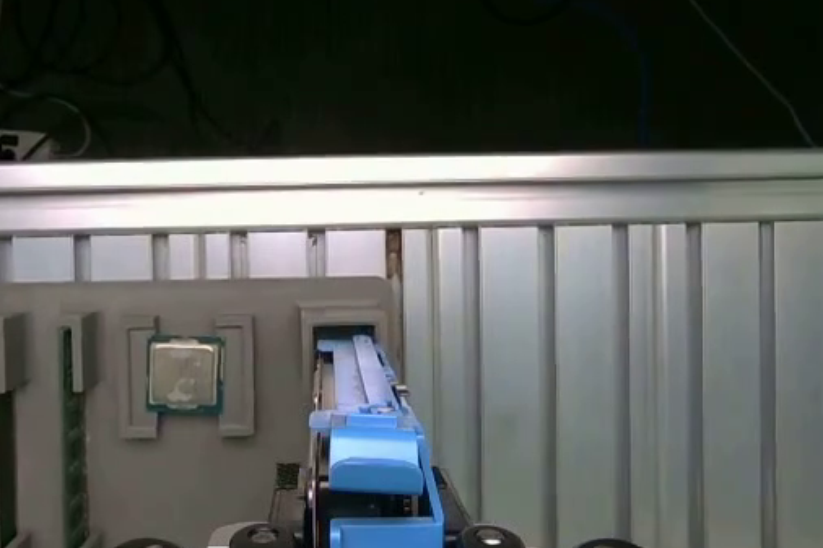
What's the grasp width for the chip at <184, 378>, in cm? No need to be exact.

4 cm

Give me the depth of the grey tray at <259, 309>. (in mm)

321 mm

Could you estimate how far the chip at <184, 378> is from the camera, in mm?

309 mm

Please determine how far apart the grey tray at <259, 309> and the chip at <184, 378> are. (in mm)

49 mm

